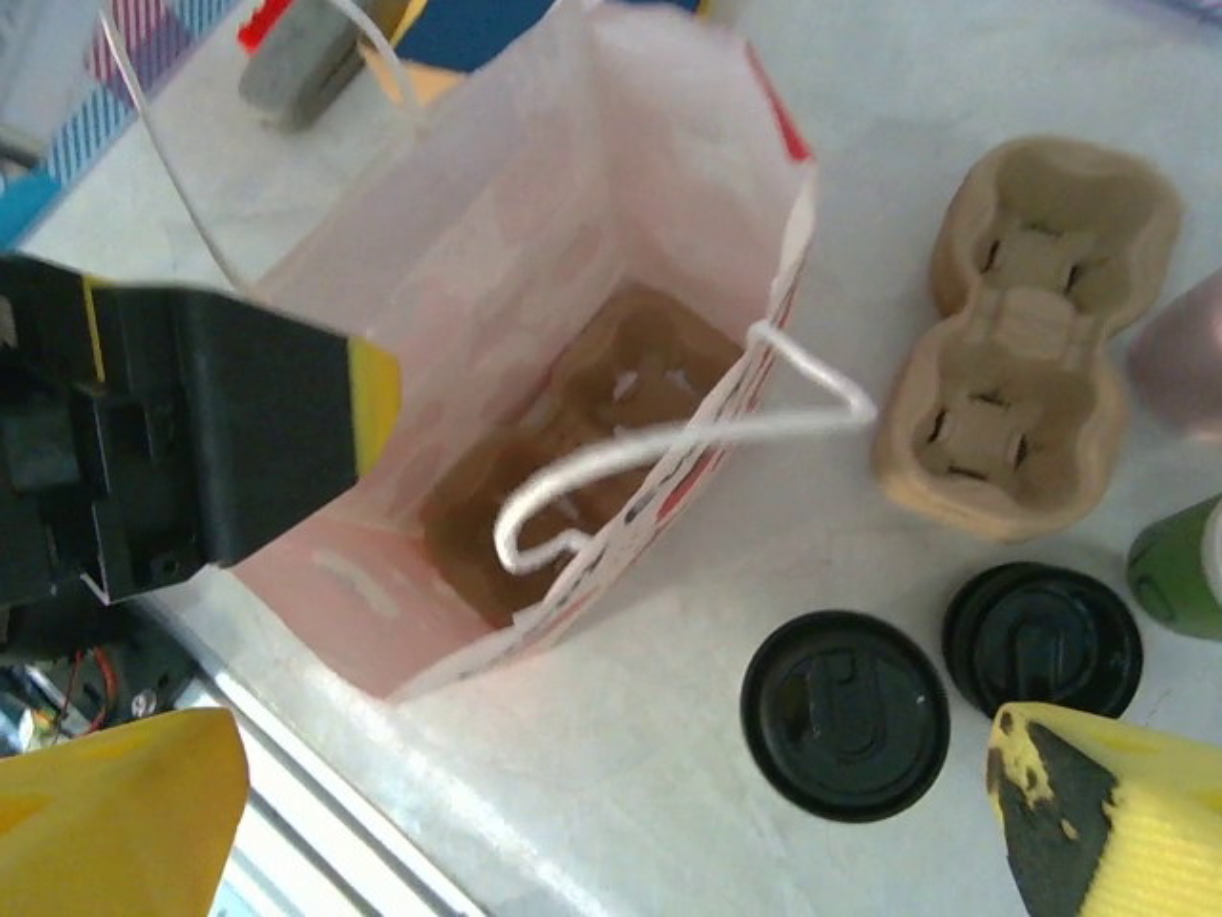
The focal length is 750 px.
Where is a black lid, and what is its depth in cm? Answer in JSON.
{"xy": [846, 717], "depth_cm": 31.5}
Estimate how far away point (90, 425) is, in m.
0.14
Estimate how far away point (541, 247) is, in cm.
36.0
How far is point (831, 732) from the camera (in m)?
0.32
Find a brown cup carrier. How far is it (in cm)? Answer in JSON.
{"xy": [999, 438], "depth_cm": 41.1}
